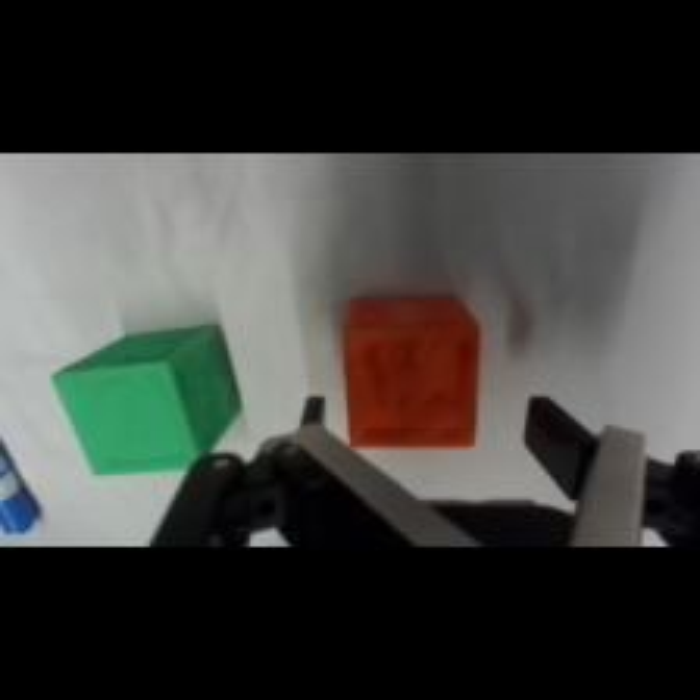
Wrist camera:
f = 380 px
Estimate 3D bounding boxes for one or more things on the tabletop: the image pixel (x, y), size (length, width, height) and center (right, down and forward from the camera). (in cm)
red cube: [410, 367]; [5.2, 4.9, 5.5]; [2.6, 0.6, 17.0] cm
green cube: [148, 401]; [5.7, 5.5, 5.0]; [-9.3, 2.2, 18.8] cm

